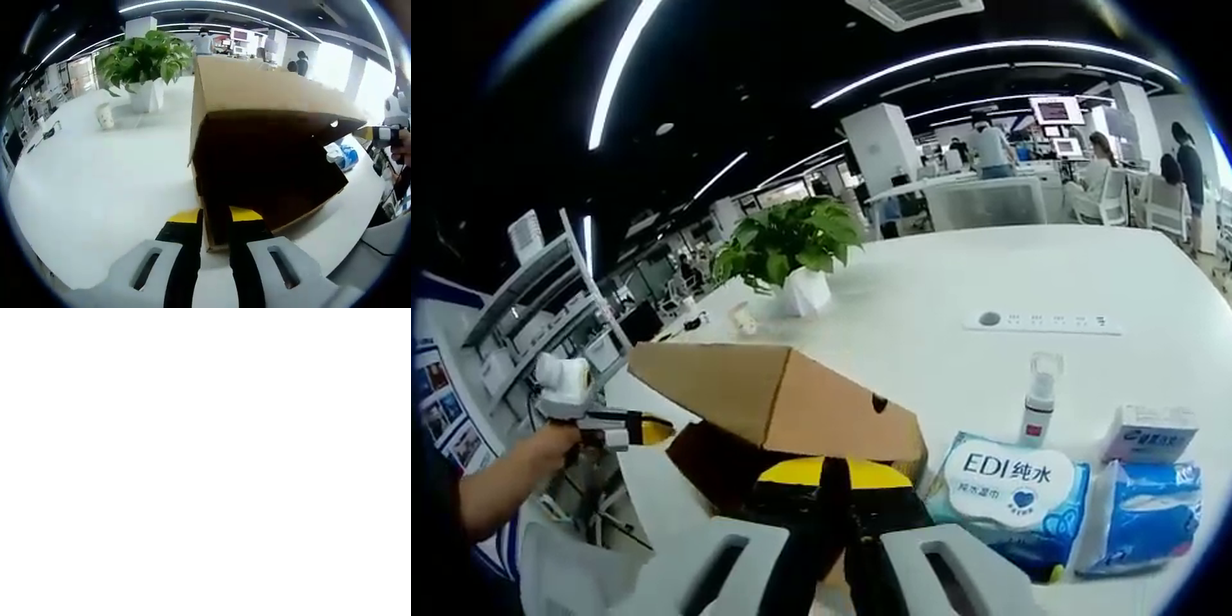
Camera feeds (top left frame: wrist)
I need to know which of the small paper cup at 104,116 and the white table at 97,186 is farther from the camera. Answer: The small paper cup
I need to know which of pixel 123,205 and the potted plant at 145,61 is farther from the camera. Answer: The potted plant at 145,61
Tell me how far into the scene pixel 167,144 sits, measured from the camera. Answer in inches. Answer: Approximately 13.5in
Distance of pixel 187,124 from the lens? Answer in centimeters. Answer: Approximately 42.0cm
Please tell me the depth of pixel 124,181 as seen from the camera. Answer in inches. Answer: Approximately 9.7in
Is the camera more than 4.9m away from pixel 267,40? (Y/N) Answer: N
